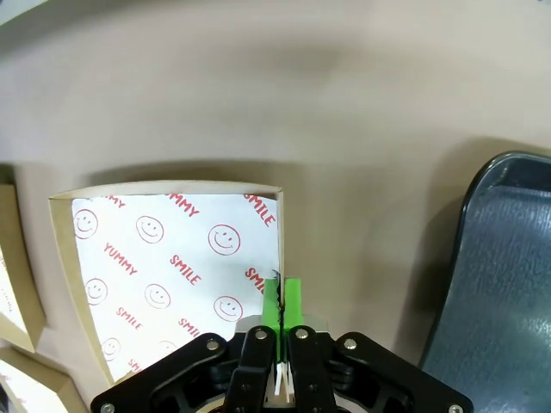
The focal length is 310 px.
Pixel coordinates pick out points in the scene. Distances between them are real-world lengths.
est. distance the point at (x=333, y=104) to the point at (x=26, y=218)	0.23 m
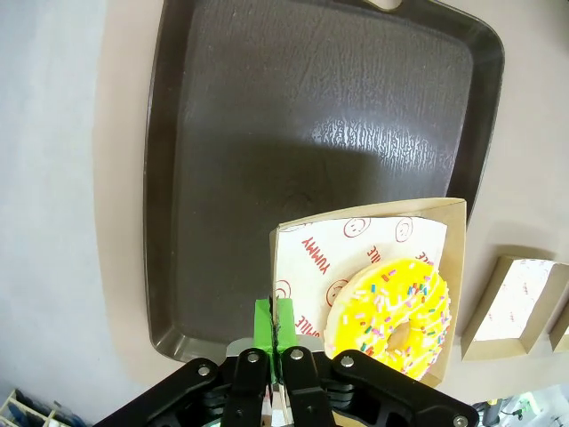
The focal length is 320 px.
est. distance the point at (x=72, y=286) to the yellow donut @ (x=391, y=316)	1.65 m
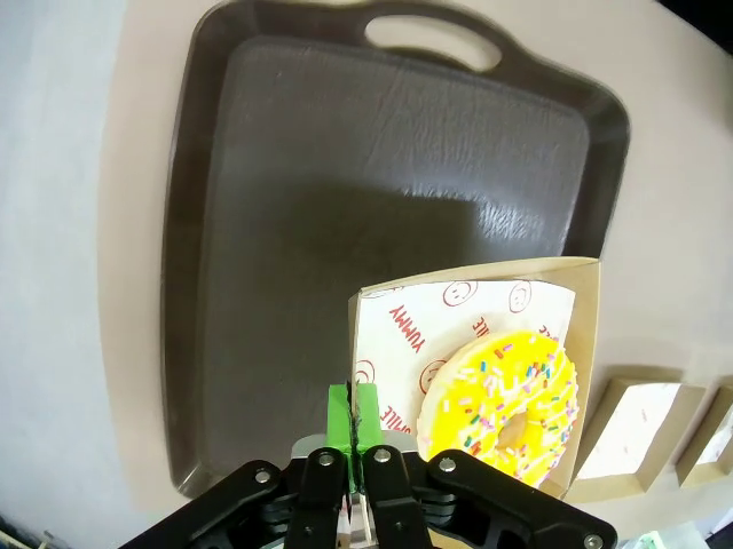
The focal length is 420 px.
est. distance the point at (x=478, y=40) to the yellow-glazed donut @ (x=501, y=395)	0.21 m
